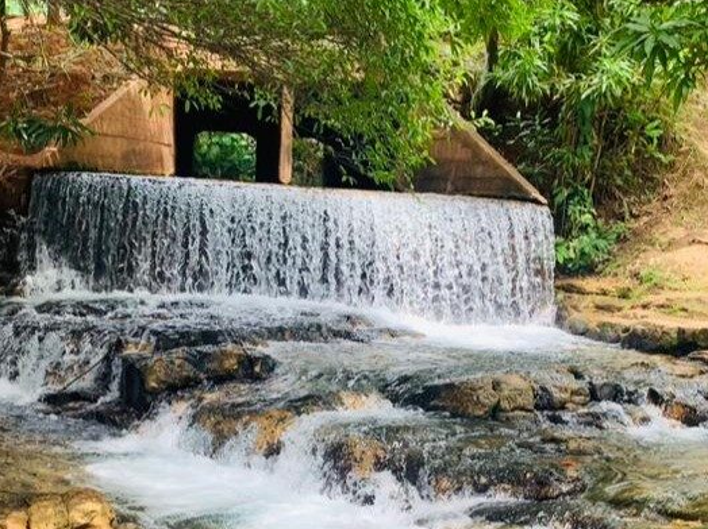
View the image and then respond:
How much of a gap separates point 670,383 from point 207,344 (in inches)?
158

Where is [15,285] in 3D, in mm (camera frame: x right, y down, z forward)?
(-3603, 222, 10107)

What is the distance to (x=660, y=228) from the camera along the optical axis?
548 inches

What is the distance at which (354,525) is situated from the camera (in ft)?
17.4

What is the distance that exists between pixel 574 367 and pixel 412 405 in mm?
1978

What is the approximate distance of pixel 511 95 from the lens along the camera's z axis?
14844mm

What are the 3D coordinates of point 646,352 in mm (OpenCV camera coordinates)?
(3082, 932, 9925)

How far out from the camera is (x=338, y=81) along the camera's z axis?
6.06 m

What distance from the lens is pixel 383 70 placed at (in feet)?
18.8

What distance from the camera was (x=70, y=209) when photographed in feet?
34.2

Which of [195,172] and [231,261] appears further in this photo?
[195,172]

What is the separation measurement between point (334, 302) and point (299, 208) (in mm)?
1188

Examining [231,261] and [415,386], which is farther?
[231,261]

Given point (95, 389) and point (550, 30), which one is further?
point (550, 30)

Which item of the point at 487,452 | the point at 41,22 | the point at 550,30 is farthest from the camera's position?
the point at 41,22

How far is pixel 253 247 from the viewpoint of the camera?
429 inches

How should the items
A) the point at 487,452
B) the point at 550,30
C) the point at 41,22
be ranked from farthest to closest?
the point at 41,22 > the point at 550,30 > the point at 487,452

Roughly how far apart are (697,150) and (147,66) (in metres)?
10.9

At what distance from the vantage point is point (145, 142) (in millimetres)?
12224

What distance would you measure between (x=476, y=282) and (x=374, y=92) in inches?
245

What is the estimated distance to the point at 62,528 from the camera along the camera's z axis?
460cm

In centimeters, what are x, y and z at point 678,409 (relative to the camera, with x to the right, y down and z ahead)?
(259, 116, 751)

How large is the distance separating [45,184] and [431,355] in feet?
15.6
